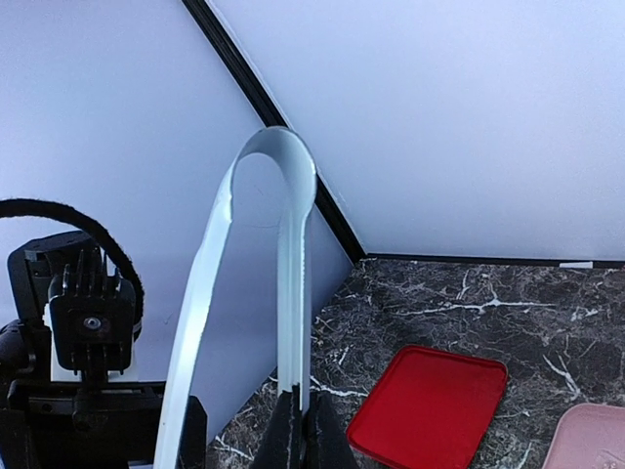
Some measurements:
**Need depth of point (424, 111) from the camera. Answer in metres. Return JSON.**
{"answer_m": 0.472}

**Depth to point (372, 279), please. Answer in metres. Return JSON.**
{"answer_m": 0.697}

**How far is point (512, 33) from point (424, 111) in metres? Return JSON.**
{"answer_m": 0.190}

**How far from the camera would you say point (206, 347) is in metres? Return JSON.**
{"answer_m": 0.597}

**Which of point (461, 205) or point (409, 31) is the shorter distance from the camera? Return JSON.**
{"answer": "point (409, 31)"}

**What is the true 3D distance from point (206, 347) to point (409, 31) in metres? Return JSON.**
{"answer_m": 0.635}

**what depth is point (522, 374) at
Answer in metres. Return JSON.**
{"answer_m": 0.346}

